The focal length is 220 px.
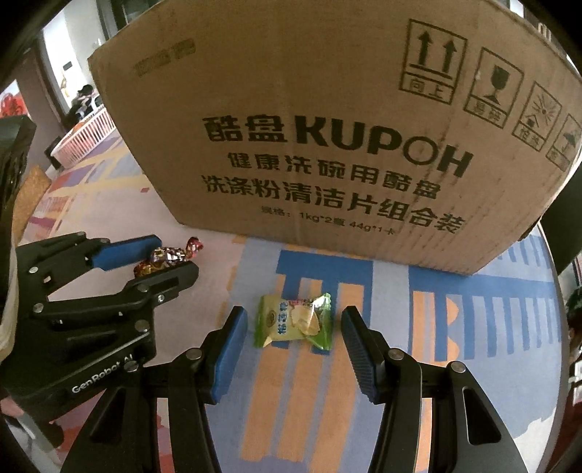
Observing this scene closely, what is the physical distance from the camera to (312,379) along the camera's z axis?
4.25 inches

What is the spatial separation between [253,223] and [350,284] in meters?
0.07

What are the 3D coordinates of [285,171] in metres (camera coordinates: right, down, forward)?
(-0.004, -0.033, 0.091)

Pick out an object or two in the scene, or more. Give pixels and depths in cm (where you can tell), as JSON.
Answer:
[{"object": "white slatted basket", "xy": [87, 138]}, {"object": "patterned tablecloth", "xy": [255, 400], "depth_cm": 10.3}, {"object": "big cardboard box", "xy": [327, 146], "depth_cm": 7.3}]

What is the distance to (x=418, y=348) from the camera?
0.11m

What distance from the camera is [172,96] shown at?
6.3 centimetres

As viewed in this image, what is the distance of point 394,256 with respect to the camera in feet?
0.42

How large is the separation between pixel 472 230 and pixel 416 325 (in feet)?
0.21

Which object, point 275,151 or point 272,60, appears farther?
point 275,151

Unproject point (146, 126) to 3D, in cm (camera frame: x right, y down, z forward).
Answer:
(-7.1, -6.0, 7.8)

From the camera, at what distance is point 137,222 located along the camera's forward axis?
17.9cm

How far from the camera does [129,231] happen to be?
174 mm

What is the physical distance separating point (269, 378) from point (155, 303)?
74 mm

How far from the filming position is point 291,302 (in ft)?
0.39

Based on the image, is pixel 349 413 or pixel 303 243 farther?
pixel 303 243

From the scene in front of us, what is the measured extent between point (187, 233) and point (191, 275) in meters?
0.04

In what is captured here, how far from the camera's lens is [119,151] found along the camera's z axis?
0.914 feet
